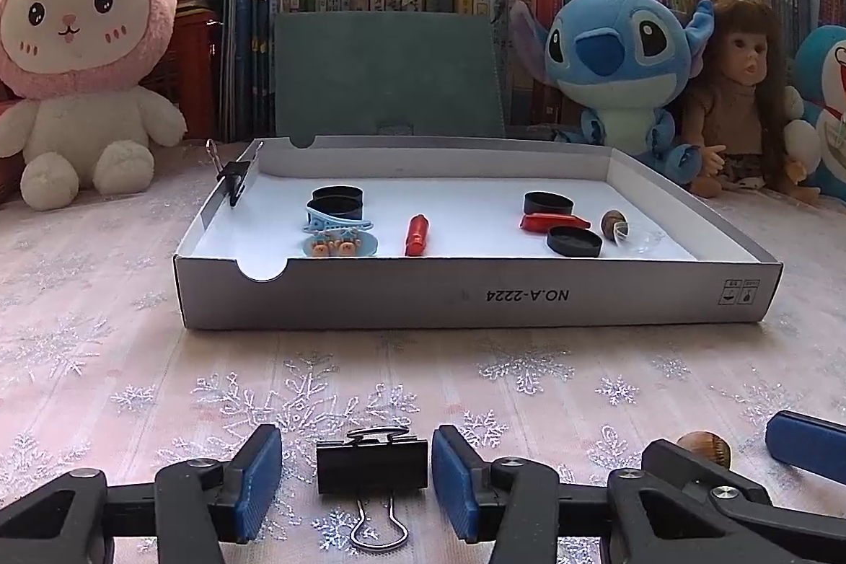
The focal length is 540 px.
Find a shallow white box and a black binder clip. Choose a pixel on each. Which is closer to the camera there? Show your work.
Shallow white box: at (245, 273), depth ≈ 21.4 cm
Black binder clip: at (377, 461), depth ≈ 14.9 cm
Depths: 14.9 < 21.4
Answer: black binder clip
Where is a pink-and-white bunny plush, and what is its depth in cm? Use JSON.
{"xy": [81, 19], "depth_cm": 32.8}
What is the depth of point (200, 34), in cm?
46.0
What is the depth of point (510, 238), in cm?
31.6
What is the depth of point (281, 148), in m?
0.412
